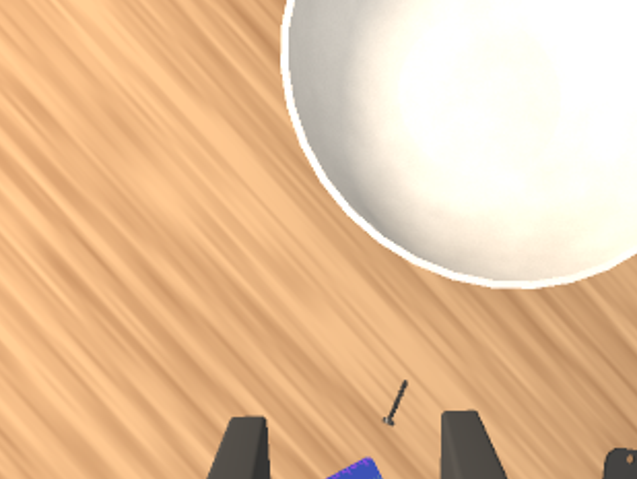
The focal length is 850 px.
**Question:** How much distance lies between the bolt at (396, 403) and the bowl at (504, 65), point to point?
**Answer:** 6.5 inches

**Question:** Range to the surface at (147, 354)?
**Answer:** 14.7 inches

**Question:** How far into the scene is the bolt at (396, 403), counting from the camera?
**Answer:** 14.7 inches

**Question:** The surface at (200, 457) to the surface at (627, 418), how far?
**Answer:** 7.7 inches

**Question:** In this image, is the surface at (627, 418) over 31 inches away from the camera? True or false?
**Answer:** False

